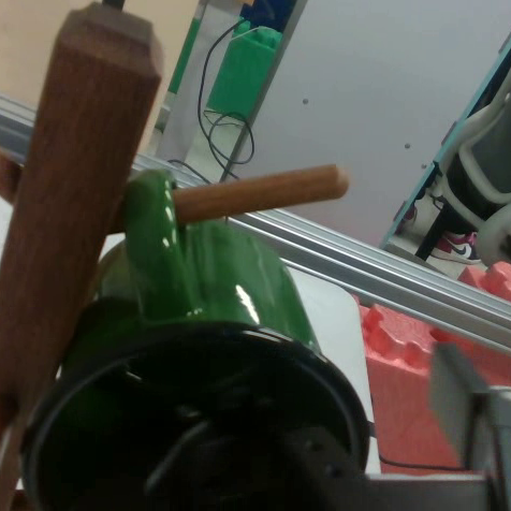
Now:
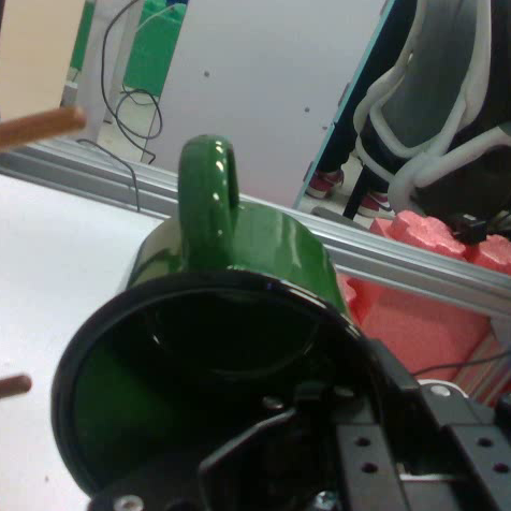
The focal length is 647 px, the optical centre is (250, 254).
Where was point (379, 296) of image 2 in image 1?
[469, 353]
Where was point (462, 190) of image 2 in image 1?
out of view
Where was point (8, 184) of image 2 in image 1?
hidden
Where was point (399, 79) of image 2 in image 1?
[494, 119]
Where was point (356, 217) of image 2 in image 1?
[430, 259]
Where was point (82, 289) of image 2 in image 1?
hidden
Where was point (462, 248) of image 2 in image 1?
out of view
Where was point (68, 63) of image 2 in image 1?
[167, 85]
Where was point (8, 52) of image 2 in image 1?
hidden
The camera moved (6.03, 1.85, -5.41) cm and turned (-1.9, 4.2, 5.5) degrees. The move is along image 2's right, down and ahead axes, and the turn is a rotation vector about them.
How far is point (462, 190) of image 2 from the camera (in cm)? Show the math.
Match in image 1: out of view, so can't triangulate
Depth ≈ 144.5 cm
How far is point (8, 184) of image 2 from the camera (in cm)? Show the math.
Match in image 1: hidden, so can't triangulate
Depth ≈ 72.2 cm
